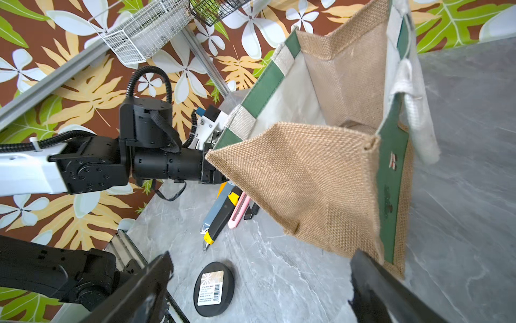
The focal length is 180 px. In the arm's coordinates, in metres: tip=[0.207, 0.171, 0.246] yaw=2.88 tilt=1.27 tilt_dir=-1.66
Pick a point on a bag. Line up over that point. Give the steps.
Bag: pixel (312, 148)
Where the gripper would land: (342, 317)
Gap right in the picture ~ 0.040 m, ignoring height (the point only appears left of the landing spot because of the viewpoint)
Gap up in the picture ~ 0.090 m
Picture right, in the arm's axes = (cos(yaw), sin(yaw)) = (cos(2.88), sin(2.88)) = (-0.966, 0.259)
Picture up, in the arm's axes = (-sin(yaw), cos(yaw)) = (-0.259, -0.966)
Move = gap right * picture right + gap up * picture up = 0.040 * (-0.966, 0.259) + 0.090 * (-0.259, -0.966) = (-0.062, -0.077) m
Goal = tip + move = (0.207, 0.171) + (-0.062, -0.077) = (0.145, 0.094) m
Distance to move = sqrt((-0.062)**2 + (-0.077)**2) = 0.099 m
Lined up before the move (within 0.02 m)? 0.099 >= 0.02, so no
